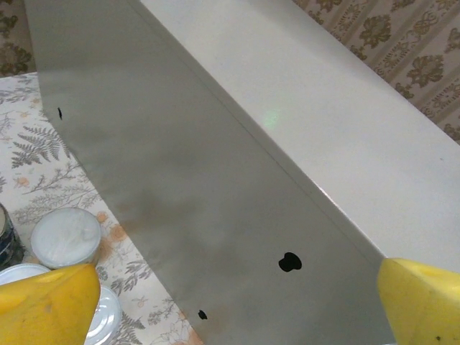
Splitting the image down the middle, would the left piece hold more or less of the metal-topped can located at <11, 248> than the right piece?

more

Which way, right or left, would I slide the gripper in a photo edit to move it toward the metal-topped can located at <11, 248>?

left

